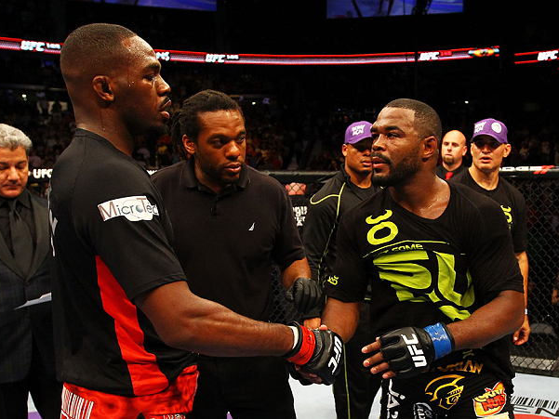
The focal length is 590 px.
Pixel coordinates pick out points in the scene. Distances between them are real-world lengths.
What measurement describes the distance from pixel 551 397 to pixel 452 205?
2.78 metres

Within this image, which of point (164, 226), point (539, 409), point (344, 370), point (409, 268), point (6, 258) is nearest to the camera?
point (164, 226)

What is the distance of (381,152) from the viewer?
213cm

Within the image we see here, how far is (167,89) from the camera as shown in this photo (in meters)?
1.59

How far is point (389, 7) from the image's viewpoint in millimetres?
19112

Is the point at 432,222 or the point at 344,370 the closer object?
the point at 432,222

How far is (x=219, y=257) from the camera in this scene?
222cm

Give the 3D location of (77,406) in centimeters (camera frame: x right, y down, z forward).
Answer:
(-52, 51, 152)

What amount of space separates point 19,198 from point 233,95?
50.7ft

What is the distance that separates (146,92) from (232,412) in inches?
49.8

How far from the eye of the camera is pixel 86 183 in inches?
53.5

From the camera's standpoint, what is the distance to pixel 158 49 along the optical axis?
56.6 feet

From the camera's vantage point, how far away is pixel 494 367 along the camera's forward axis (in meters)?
2.00

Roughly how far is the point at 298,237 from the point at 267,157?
36.2 feet

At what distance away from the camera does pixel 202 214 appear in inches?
89.5

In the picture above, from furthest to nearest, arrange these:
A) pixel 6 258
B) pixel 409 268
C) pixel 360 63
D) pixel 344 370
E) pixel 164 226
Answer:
1. pixel 360 63
2. pixel 344 370
3. pixel 6 258
4. pixel 409 268
5. pixel 164 226

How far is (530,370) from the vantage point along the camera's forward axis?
465 centimetres

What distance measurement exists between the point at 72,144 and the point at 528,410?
3.53 meters

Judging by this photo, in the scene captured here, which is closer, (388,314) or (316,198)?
(388,314)

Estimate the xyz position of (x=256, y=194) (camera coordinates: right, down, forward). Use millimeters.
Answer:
(-93, -60, 2363)

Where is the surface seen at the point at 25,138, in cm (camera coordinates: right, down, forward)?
(-113, -32, 264)

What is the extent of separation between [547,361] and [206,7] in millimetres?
16811

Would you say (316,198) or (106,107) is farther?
(316,198)
